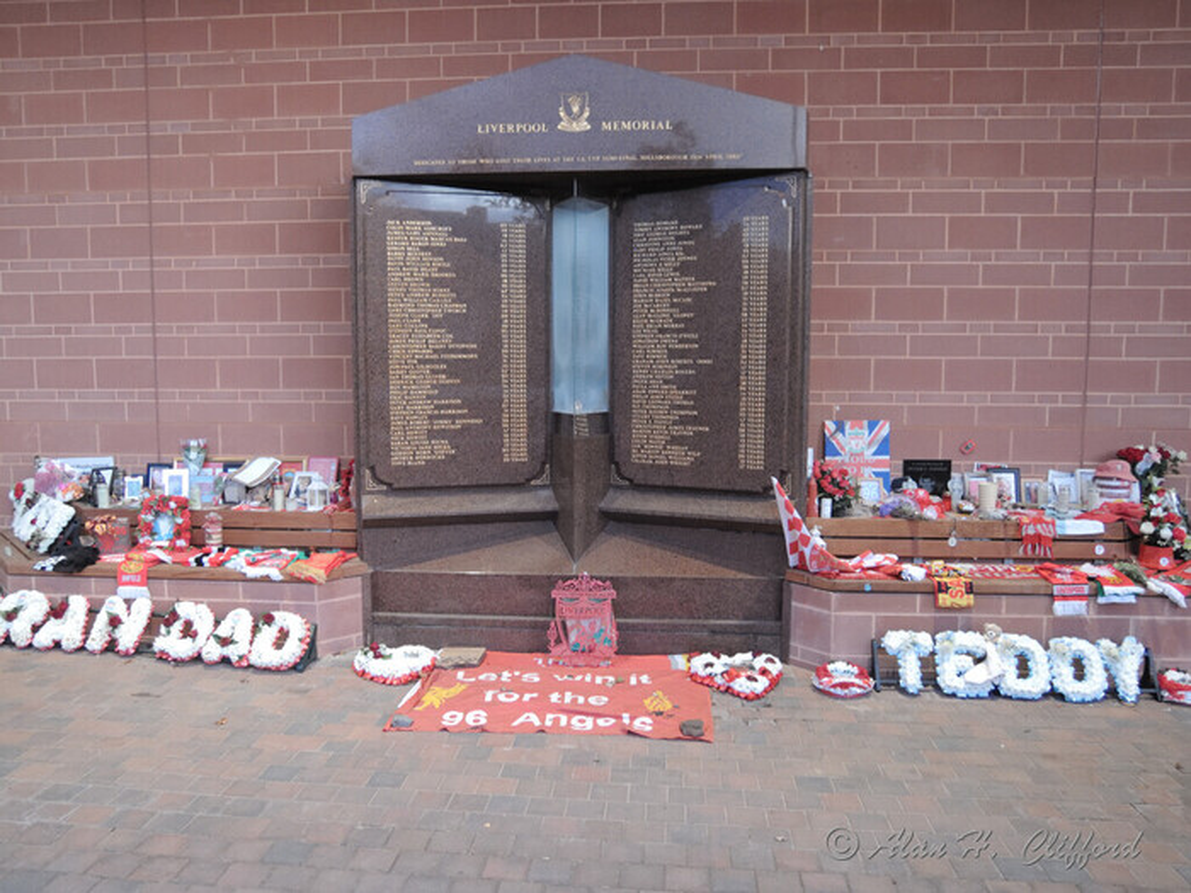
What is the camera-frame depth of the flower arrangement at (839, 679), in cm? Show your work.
Edges: (811, 681), (874, 681)
Real size parallel to the image plane ≈ 32.1 cm
Size in pixels = 874 - 811 = 63 px
Focal length ≈ 960 px
Distance from the camera = focal length * real size / size in pixels = 960 * 32.1 / 63 = 489.1 cm
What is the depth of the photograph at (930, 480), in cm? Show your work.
Edges: (902, 475), (951, 475)
Real size parallel to the image plane ≈ 31.0 cm
Size in pixels = 951 - 902 = 49 px
Distance from the camera = focal length * real size / size in pixels = 960 * 31.0 / 49 = 607.3 cm
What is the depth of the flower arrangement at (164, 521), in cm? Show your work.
Edges: (164, 494), (164, 547)
Real size parallel to the image plane ≈ 33.7 cm
Size in pixels = 547 - 494 = 53 px
Distance from the camera = focal length * real size / size in pixels = 960 * 33.7 / 53 = 610.4 cm
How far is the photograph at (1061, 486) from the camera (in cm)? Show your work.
Edges: (1058, 470), (1058, 507)
Real size parallel to the image plane ≈ 23.3 cm
Size in pixels = 507 - 470 = 37 px
Distance from the camera = focal length * real size / size in pixels = 960 * 23.3 / 37 = 604.5 cm
